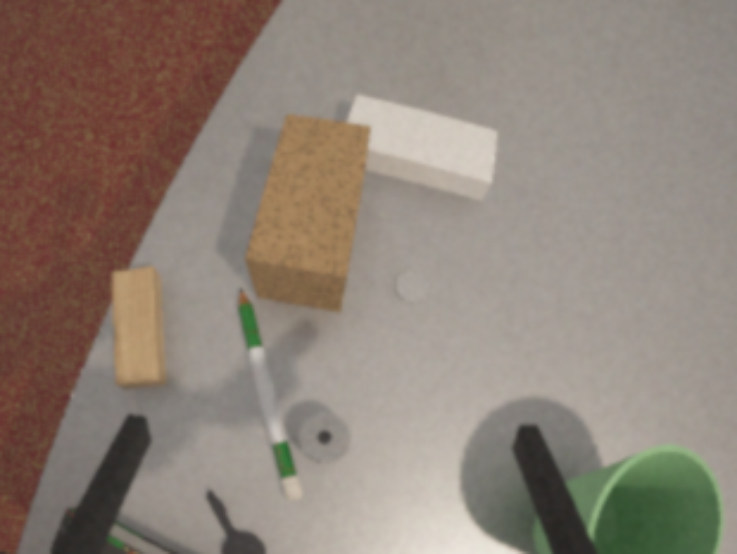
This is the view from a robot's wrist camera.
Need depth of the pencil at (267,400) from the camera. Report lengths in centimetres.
25.6
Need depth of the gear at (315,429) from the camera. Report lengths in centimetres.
24.3
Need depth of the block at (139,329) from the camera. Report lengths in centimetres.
25.2
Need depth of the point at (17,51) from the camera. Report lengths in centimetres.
140.8
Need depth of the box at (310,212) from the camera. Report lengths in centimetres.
24.7
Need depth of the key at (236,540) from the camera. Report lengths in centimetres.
22.9
